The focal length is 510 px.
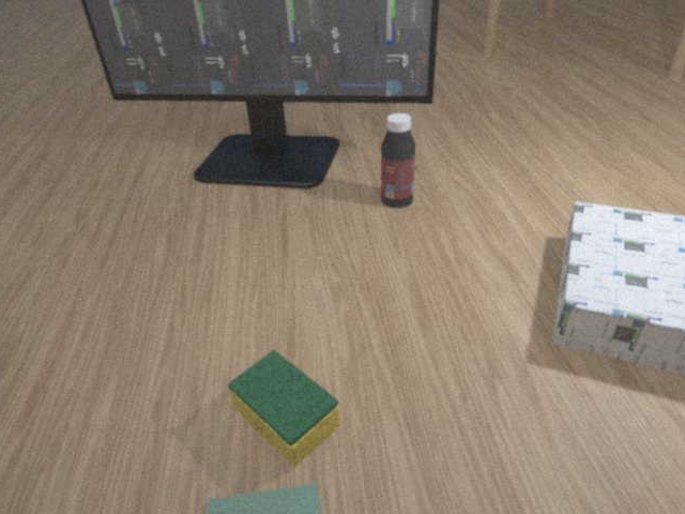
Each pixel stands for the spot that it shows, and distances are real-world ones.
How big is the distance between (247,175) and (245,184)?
0.064ft

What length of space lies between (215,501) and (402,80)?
0.585 metres

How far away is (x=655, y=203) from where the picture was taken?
70.1 centimetres

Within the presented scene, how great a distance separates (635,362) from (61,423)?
538 millimetres

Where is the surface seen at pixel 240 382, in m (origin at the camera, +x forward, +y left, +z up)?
(0.444, 0.091, -0.111)

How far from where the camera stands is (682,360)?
1.556 feet

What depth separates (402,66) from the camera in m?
0.717

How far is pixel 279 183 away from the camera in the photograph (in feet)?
2.558

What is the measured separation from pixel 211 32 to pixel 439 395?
1.962 ft

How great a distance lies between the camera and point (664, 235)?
56.1 centimetres

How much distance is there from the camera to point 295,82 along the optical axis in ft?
2.493

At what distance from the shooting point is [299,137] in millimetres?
903

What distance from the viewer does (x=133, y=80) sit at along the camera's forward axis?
809 millimetres

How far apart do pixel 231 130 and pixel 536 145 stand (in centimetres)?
54.5

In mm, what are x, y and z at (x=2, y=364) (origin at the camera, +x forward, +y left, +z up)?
(519, 365, -115)

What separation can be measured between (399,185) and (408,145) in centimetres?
5.8

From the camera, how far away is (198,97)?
0.806 metres

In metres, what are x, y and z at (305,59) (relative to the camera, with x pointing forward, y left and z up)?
(0.736, 0.055, 0.287)
